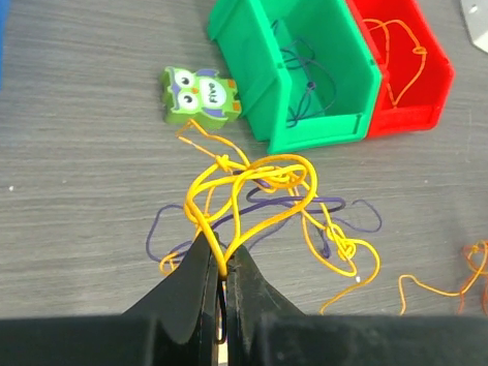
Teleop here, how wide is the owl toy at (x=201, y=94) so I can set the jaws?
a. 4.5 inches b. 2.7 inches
b
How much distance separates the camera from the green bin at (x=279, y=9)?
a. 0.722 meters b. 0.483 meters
b
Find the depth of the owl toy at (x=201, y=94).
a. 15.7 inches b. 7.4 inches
a
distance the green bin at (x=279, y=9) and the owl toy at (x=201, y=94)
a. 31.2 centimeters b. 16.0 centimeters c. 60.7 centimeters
b
